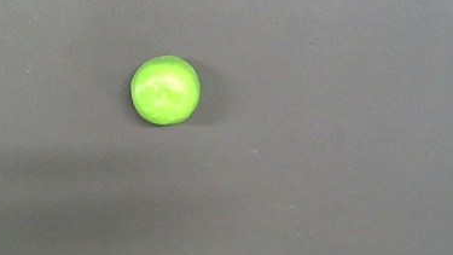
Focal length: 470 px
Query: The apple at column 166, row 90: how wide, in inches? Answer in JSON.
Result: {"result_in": 3.1}
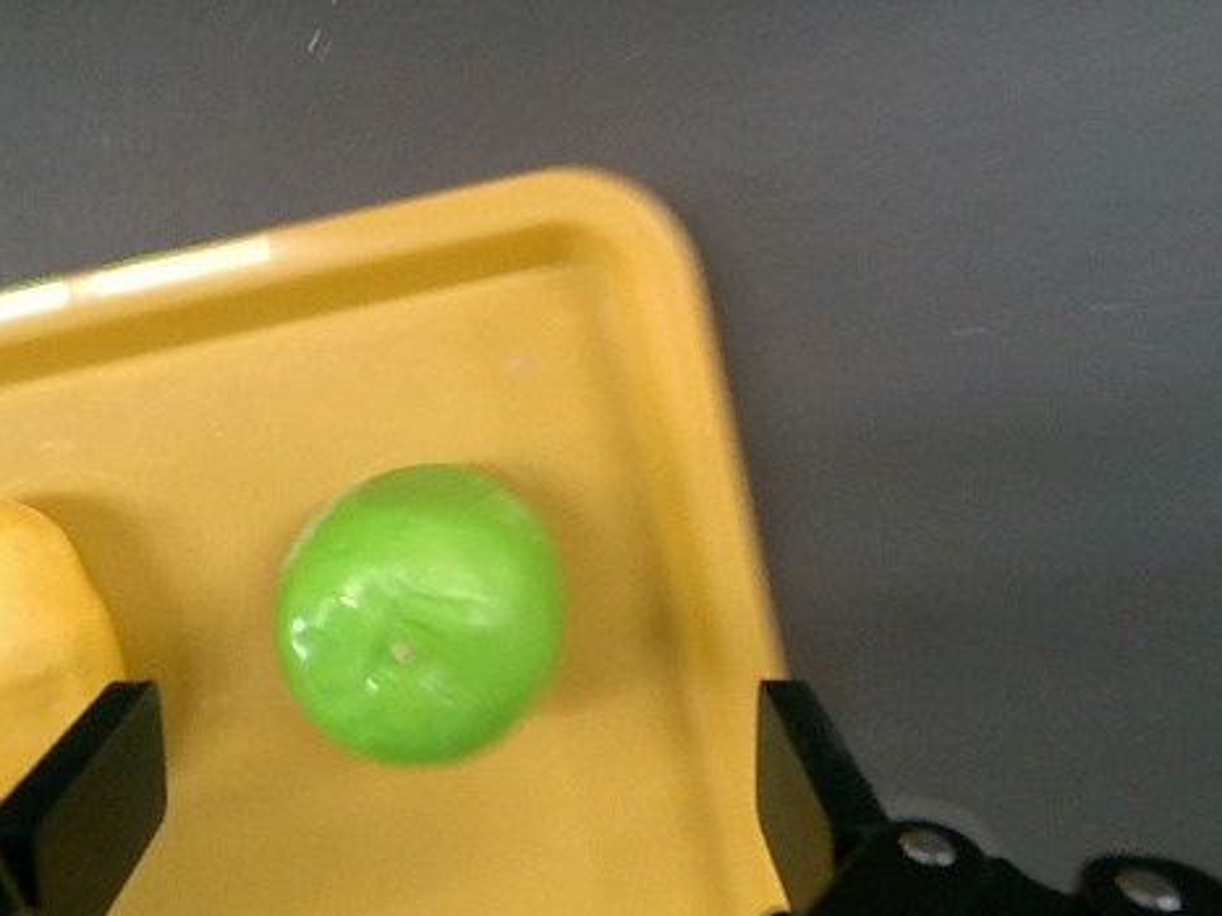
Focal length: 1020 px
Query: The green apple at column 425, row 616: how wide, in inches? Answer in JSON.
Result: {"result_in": 2.7}
